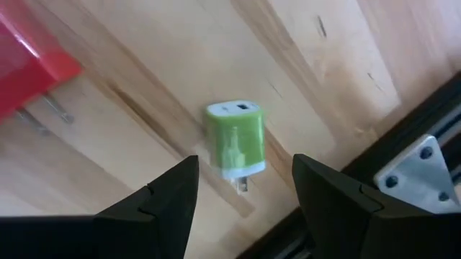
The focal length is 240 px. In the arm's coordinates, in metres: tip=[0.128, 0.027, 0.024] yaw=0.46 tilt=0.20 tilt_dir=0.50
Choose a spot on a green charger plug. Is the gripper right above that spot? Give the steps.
Green charger plug: pixel (235, 140)
Going straight down, the gripper lands at: (243, 153)
Error right in the image ≈ -0.004 m
Error up in the image ≈ 0.008 m
Image right, in the arm's axes = (cos(yaw), sin(yaw)) = (cos(0.46), sin(0.46)) = (0.896, 0.444)
Image up, in the arm's axes = (-sin(yaw), cos(yaw)) = (-0.444, 0.896)
Move = error right × image right + error up × image up = -0.004 × (0.896, 0.444) + 0.008 × (-0.444, 0.896) = (-0.007, 0.005) m
New position = tip + move = (0.128, 0.027) + (-0.007, 0.005) = (0.121, 0.032) m
Distance to move = √((-0.007)² + 0.005²) = 0.009 m
Lined up (within 0.02 m)? 0.009 < 0.02, so yes
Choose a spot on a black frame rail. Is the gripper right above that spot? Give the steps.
Black frame rail: pixel (389, 146)
Going straight down, the gripper lands at: (243, 153)
Error right in the image ≈ 0.114 m
Error up in the image ≈ -0.015 m (measured in the arm's xy plane; from this camera angle, the point appears above the landing spot)
Image right, in the arm's axes = (cos(yaw), sin(yaw)) = (cos(0.46), sin(0.46)) = (0.896, 0.444)
Image up, in the arm's axes = (-sin(yaw), cos(yaw)) = (-0.444, 0.896)
Move = error right × image right + error up × image up = 0.114 × (0.896, 0.444) + (-0.015) × (-0.444, 0.896) = (0.109, 0.037) m
New position = tip + move = (0.128, 0.027) + (0.109, 0.037) = (0.237, 0.064) m
Distance to move = √(0.109² + 0.037²) = 0.115 m
Lined up (within 0.02 m)? 0.115 ≥ 0.02, so no
